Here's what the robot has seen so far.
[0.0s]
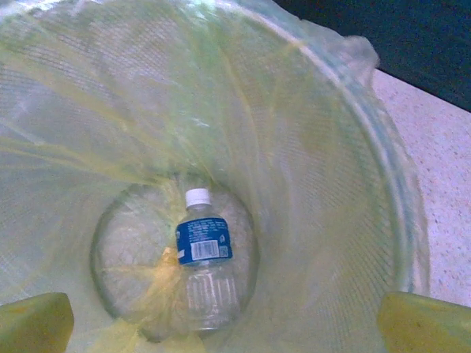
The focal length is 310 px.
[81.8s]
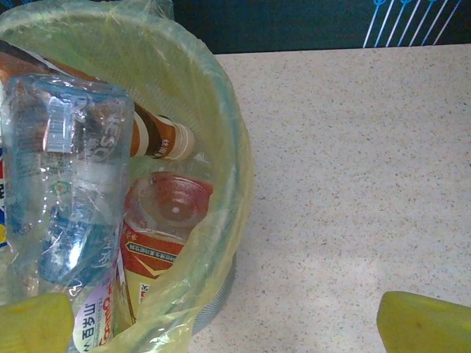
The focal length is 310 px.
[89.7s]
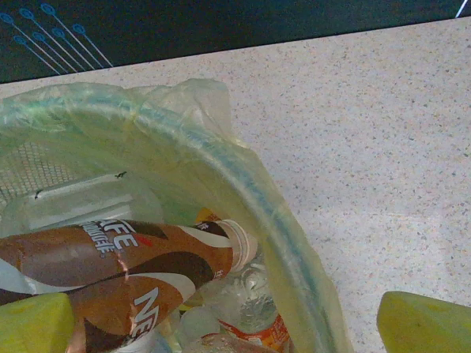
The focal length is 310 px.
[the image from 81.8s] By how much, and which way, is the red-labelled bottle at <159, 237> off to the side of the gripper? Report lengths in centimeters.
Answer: 4 centimetres left
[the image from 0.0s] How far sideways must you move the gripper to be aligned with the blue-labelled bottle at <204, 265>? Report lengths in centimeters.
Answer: 2 centimetres left
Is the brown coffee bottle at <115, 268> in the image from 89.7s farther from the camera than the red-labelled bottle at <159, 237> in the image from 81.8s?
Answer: nope
